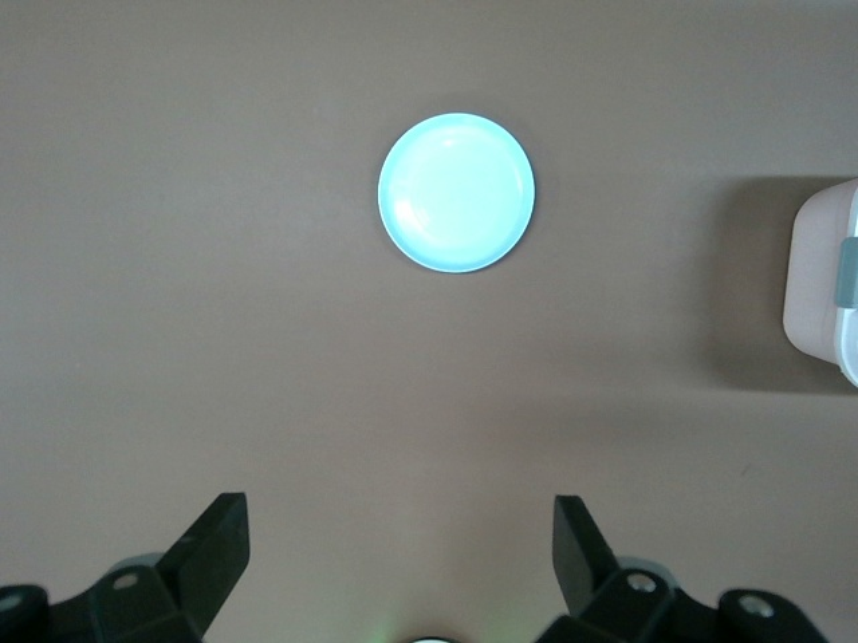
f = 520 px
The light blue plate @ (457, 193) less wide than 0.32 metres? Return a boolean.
true
